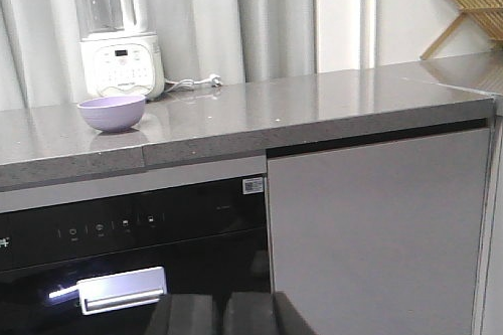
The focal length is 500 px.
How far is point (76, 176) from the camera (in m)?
0.878
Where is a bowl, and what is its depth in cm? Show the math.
Position in the image: (111, 113)
Edges: (82, 116), (142, 111)
Size in the image = √((142 - 82)² + (116 - 111)²) = 60 px
Physical size ≈ 11.6 cm
Depth = focal length · physical size / size in the image = 500 · 11.6 / 60 = 96.7 cm
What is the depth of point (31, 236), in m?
0.908
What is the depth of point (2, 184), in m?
0.856
